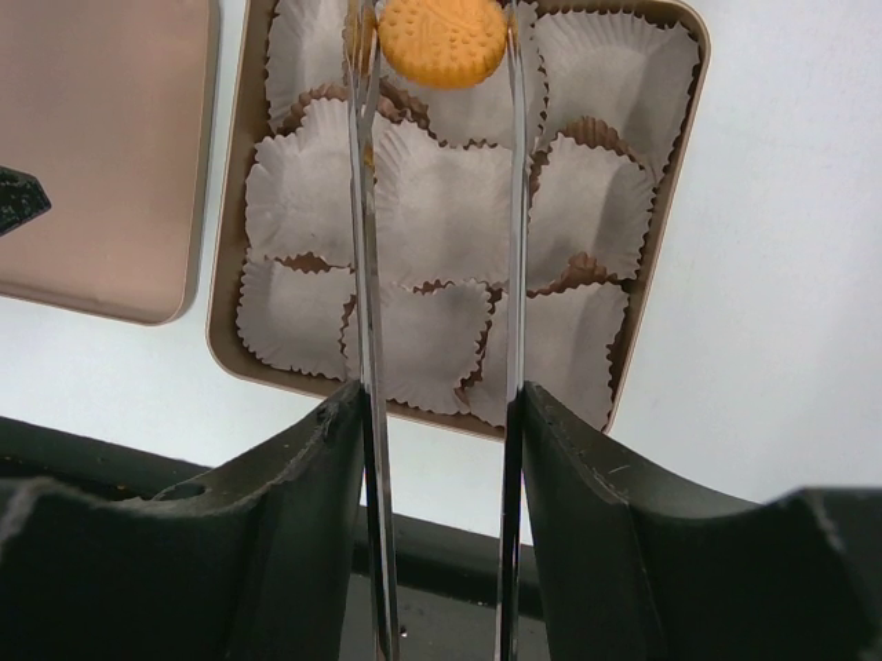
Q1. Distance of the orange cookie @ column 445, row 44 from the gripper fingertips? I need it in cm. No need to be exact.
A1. Straight-line range from the fingertips to the orange cookie @ column 445, row 44: 10 centimeters.

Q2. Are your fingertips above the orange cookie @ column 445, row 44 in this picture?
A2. No.

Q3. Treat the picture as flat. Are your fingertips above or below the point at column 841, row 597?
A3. The fingertips appear above the point at column 841, row 597 in the picture.

